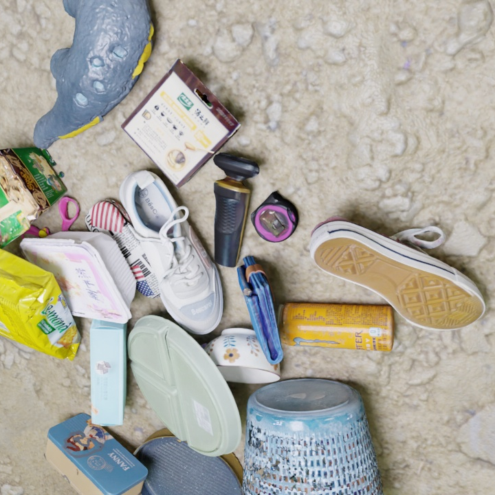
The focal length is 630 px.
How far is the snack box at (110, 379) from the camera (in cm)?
96.5
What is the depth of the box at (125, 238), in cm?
90.9
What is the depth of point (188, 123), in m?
0.780
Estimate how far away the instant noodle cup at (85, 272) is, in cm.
90.2
